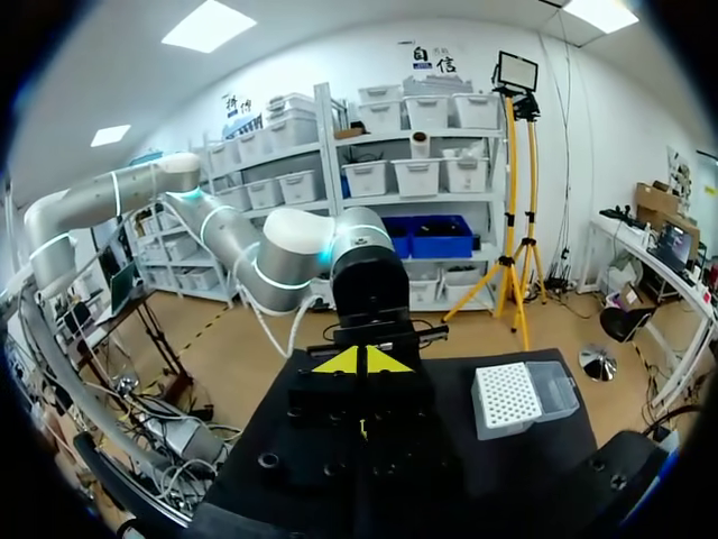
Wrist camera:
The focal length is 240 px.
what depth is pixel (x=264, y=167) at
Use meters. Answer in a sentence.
The estimated depth of pixel (x=264, y=167) from the camera is 2.050 meters.
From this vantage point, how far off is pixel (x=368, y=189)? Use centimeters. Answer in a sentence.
From the lens, pixel (x=368, y=189) is about 152.8 centimeters away.
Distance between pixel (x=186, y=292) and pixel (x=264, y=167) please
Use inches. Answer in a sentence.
Measured in 3D, the distance from pixel (x=186, y=292) to pixel (x=264, y=167) is 76.0 inches.
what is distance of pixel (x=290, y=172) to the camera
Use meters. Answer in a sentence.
Along the camera's viewing axis, pixel (x=290, y=172) is 2.018 meters out.
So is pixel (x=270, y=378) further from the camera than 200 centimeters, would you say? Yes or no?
No.
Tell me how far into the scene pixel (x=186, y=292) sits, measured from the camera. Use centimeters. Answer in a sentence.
The camera sees pixel (x=186, y=292) at a depth of 245.7 centimeters.
